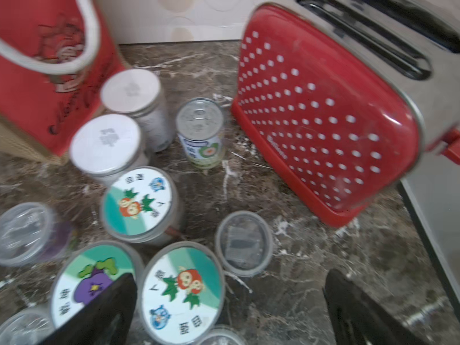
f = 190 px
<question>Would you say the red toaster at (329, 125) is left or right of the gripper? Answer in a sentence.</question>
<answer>To center on the red toaster at (329, 125), the arm must translate right.</answer>
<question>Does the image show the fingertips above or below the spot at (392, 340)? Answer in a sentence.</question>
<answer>In the image, the fingertips are above the spot at (392, 340).</answer>
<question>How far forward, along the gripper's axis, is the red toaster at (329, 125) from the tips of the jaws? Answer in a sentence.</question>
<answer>The approach depth from the fingertips to the red toaster at (329, 125) is about 5.4 in.</answer>
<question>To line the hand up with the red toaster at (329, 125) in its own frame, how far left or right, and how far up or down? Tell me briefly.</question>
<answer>Shift 4.0 in right and 1.5 in up.</answer>
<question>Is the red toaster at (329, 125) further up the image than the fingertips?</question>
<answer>Yes.</answer>
